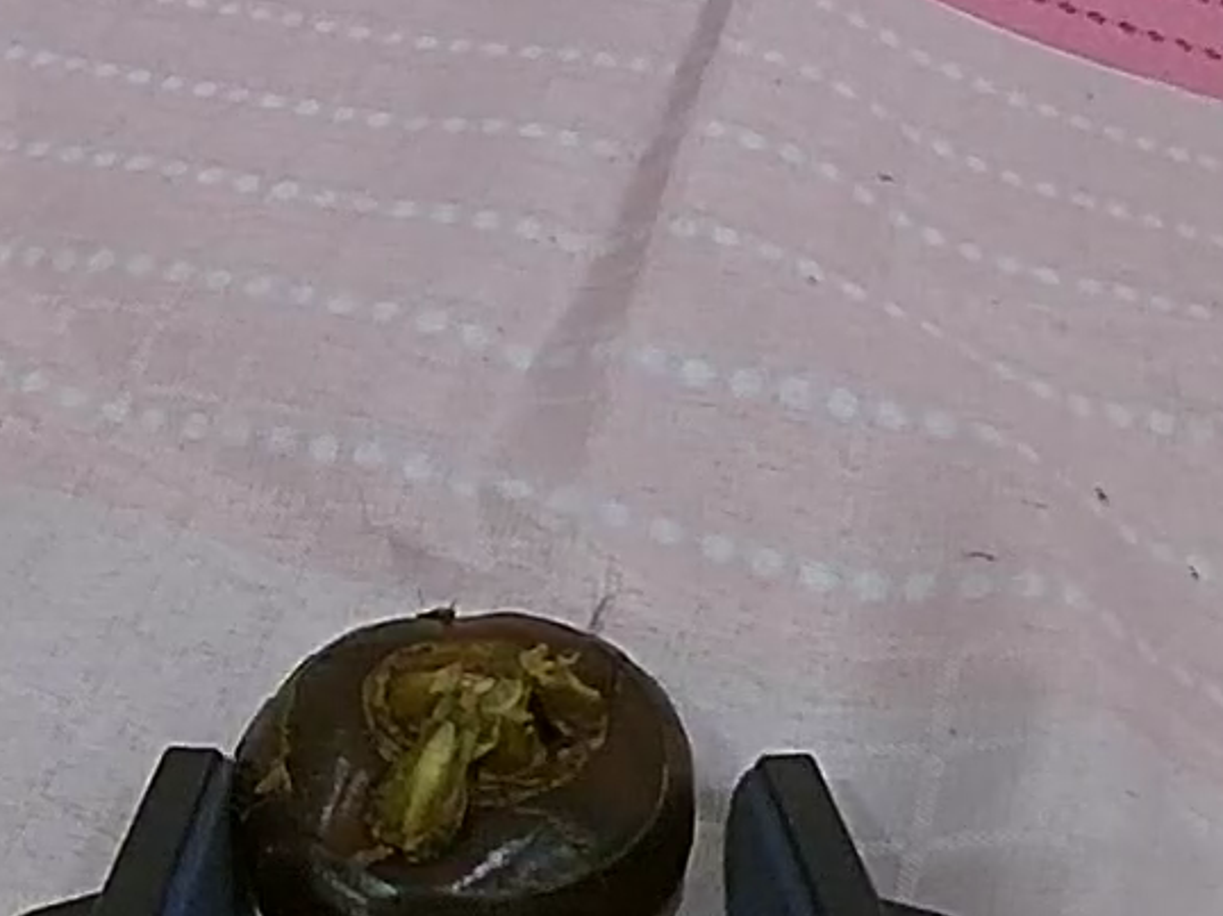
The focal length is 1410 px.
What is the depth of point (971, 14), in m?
0.210
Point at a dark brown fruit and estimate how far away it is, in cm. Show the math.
Location: (462, 801)
Opposite edges: (239, 839), (693, 803)
Size in pixels = sqrt((693 - 239)^2 + (839 - 803)^2) = 455 px
Actual size ≈ 3.6 cm
Distance = focal length * actual size / size in pixels = 1410 * 3.6 / 455 = 11.2 cm
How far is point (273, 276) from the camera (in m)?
0.171
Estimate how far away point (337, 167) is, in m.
0.185
